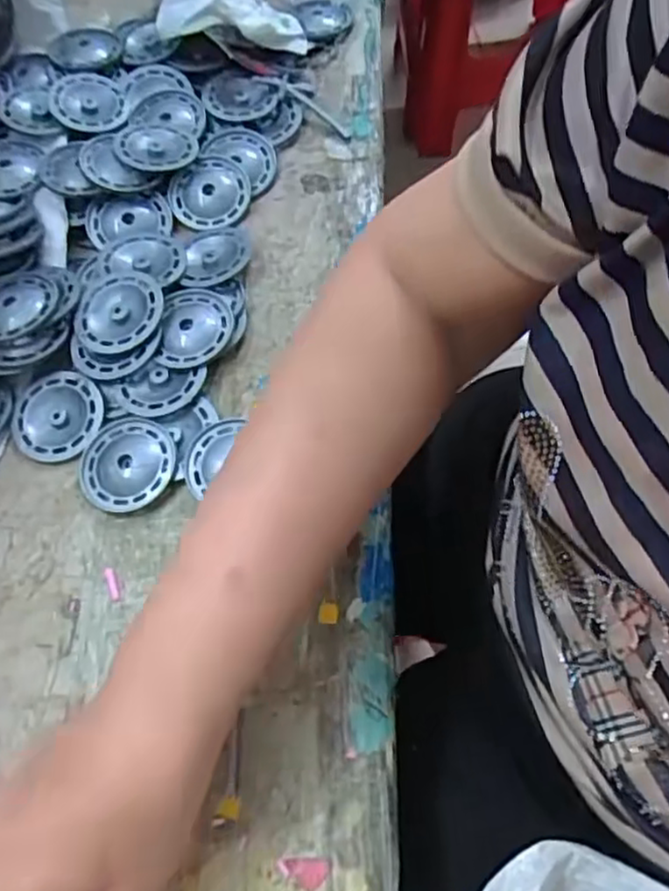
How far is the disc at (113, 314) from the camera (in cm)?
43.0
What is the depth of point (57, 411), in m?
0.42
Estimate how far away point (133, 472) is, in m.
0.40
